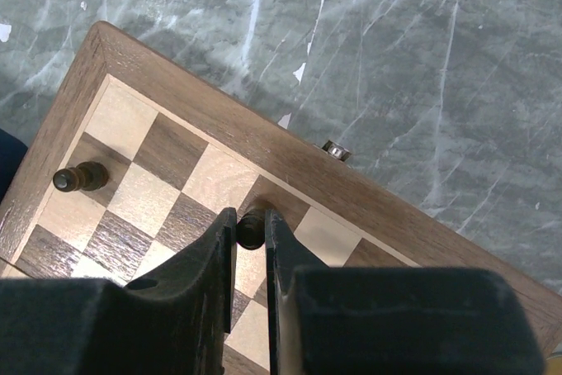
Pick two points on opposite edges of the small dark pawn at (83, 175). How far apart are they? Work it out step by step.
Actual size ≈ 2.8 cm
Endpoints: (52, 177), (108, 175)
Apparent size = √((108 - 52)² + (177 - 175)²) = 56 px
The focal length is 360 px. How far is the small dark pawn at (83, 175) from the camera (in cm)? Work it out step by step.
Depth = focal length × actual size / apparent size = 360 × 2.8 / 56 = 18.0 cm
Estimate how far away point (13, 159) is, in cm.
20.5
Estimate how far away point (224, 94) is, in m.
0.182
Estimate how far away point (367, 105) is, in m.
0.199
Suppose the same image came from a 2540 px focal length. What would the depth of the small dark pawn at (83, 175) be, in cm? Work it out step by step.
Depth = focal length × actual size / apparent size = 2540 × 2.8 / 56 = 127.0 cm
